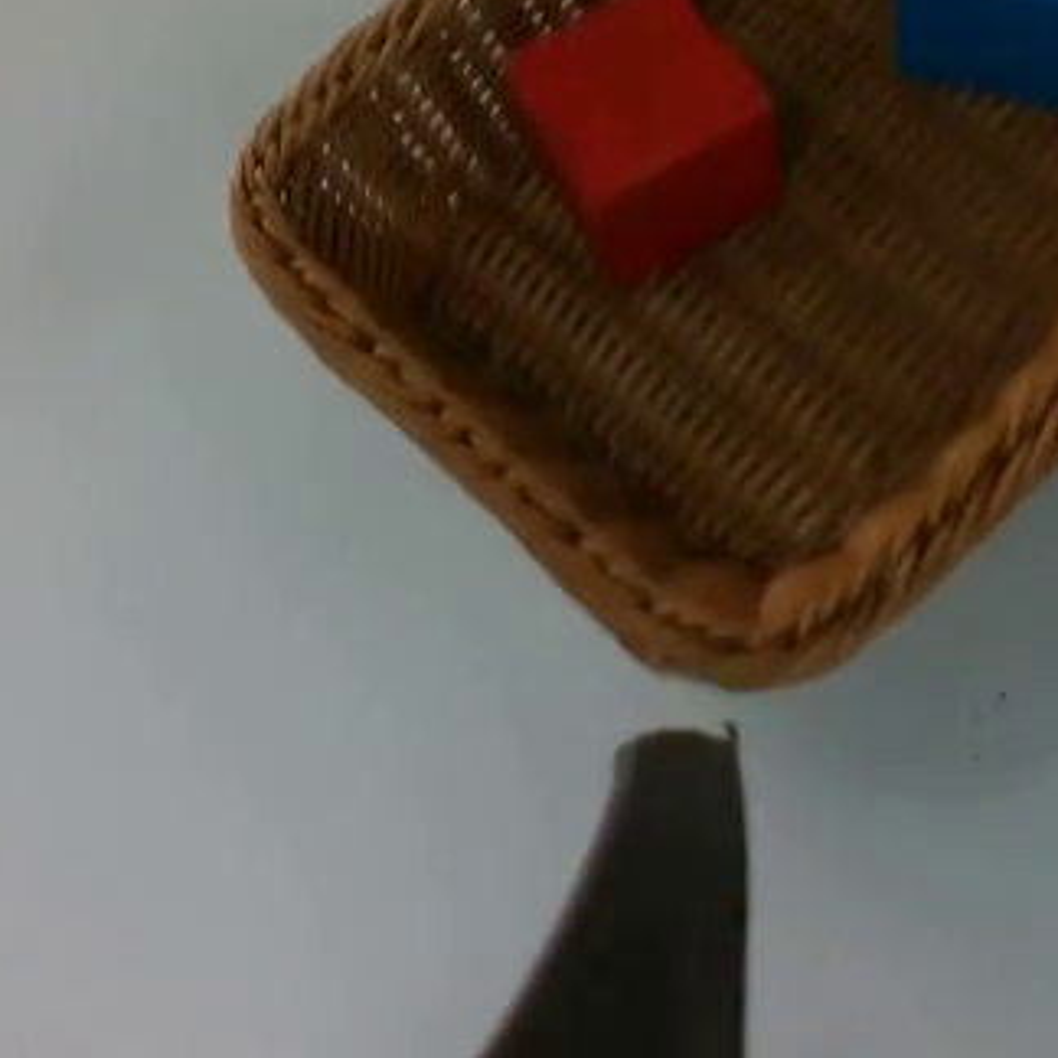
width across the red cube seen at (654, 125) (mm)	52
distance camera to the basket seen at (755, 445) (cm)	48.8
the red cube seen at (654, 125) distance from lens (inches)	18.5
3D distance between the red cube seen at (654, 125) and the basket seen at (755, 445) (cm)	8.3
